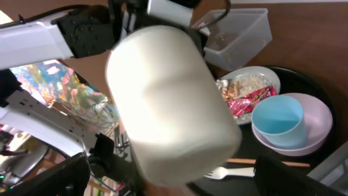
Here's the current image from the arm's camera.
Question: Which way is the light-blue cup at <277, 119> from the fingertips, left or right, and how far?
Answer: Approximately 7.2 inches to the right.

Question: Side offset from my fingertips to the white bowl at <315, 117>?
Answer: Around 9.8 inches to the right.

Question: What is the lateral distance, with direction, from the gripper tips to the red shiny wrapper at <250, 100>?
Answer: For the red shiny wrapper at <250, 100>: 7.0 inches to the right.

Question: How far past the fingertips, in the pointing direction, is the white bowl at <315, 117>?
Answer: 7.6 inches ahead.

Question: Determine the axial distance between the fingertips and the red shiny wrapper at <250, 100>.
Answer: The red shiny wrapper at <250, 100> is 11.6 inches ahead.

